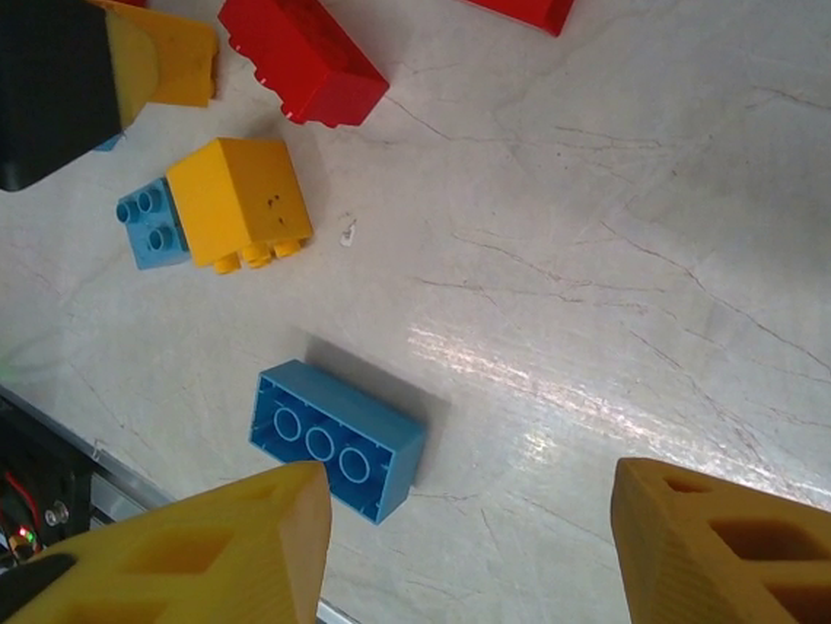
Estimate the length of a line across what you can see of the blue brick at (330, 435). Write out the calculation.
Physical size ≈ 6.8 cm
Edges: (255, 394), (414, 481)
Size in the image = √((414 - 255)² + (481 - 394)²) = 181 px
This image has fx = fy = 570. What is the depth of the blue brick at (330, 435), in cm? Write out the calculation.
Depth = focal length × physical size / size in the image = 570 × 6.8 / 181 = 21.4 cm
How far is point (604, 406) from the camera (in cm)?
17.8
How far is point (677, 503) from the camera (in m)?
0.073
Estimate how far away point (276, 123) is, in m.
0.222
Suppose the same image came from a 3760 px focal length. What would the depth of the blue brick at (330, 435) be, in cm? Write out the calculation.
Depth = focal length × physical size / size in the image = 3760 × 6.8 / 181 = 141.3 cm
